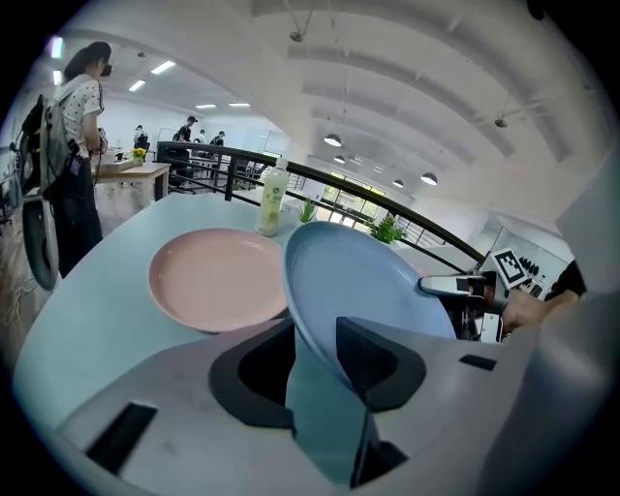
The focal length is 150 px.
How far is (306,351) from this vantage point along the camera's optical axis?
17.3 centimetres

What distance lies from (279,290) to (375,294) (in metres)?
0.155

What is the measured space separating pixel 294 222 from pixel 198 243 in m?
0.393

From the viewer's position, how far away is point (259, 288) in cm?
23.7

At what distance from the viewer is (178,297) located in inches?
6.45

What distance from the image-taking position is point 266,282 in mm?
254

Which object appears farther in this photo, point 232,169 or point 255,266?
point 232,169

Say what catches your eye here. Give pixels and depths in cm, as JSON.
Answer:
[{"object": "pink plate", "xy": [218, 276], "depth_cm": 22.9}, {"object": "blue plate", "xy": [378, 281], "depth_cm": 17.5}]

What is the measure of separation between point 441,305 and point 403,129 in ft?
17.336

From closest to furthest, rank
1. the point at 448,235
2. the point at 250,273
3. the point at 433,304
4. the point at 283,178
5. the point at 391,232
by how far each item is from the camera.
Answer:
the point at 433,304, the point at 250,273, the point at 283,178, the point at 391,232, the point at 448,235

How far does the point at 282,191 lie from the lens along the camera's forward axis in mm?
373

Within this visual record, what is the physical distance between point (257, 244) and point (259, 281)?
0.106 m

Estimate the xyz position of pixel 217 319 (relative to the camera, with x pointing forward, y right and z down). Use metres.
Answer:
(0.163, -0.125, 0.097)

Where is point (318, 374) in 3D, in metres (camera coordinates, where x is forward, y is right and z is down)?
(0.147, 0.007, 0.160)

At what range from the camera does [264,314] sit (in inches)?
7.61

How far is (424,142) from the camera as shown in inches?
127.97

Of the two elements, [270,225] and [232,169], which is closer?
[270,225]

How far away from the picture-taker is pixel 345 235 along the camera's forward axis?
0.193 m
